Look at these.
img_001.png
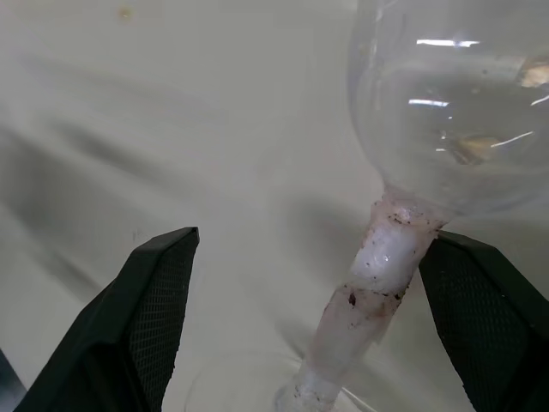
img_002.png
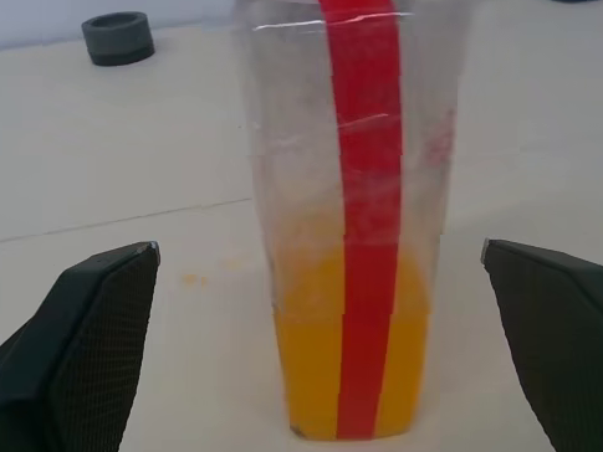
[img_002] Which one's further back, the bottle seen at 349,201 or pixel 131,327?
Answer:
bottle seen at 349,201
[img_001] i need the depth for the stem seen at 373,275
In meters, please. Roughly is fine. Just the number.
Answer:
0.09
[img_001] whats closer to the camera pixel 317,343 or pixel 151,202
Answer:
pixel 317,343
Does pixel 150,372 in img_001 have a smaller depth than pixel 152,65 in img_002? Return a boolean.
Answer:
True
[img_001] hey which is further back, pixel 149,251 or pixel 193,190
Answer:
pixel 193,190
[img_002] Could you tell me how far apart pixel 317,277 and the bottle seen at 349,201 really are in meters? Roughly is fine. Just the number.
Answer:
0.02
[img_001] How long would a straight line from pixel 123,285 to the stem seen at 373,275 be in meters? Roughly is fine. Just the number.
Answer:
0.06
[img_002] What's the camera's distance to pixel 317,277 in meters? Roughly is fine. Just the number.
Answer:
0.12
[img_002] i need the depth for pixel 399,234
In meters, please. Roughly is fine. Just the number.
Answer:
0.11
